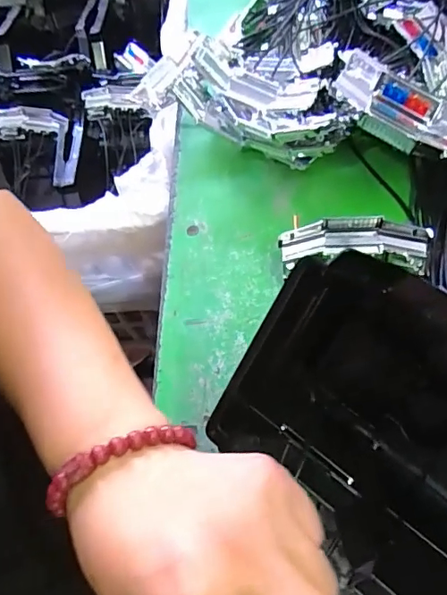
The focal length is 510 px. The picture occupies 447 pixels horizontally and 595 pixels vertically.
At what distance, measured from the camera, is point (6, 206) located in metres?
0.294

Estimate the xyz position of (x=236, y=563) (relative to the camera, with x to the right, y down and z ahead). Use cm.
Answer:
(0.5, 8.7, 16.0)

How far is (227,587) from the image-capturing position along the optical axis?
15.6cm

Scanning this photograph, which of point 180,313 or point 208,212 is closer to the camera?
point 180,313

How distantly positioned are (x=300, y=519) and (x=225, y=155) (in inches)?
12.15

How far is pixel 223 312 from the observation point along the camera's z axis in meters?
0.355

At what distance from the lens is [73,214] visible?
45.7cm

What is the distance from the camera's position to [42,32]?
90.7cm

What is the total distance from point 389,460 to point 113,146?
570 millimetres

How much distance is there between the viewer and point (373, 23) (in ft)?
1.238

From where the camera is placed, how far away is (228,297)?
36.1 cm

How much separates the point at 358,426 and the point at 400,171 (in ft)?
0.702

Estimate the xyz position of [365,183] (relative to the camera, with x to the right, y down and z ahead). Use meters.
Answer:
(0.112, -0.088, 0.398)

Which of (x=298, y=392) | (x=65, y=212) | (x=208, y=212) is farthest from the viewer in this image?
(x=65, y=212)

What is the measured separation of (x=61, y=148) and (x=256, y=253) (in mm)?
365

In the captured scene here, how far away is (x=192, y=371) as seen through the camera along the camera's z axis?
338 millimetres

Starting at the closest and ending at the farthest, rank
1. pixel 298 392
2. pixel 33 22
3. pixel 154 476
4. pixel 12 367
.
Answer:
pixel 154 476 < pixel 12 367 < pixel 298 392 < pixel 33 22

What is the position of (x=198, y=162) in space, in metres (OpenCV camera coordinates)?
(-0.018, -0.109, 0.425)

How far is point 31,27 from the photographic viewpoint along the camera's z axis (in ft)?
2.971

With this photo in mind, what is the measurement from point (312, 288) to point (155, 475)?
0.111 meters

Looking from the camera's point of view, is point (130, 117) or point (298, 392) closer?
point (298, 392)

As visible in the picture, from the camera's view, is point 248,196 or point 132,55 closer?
point 248,196

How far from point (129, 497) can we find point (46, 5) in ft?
3.073
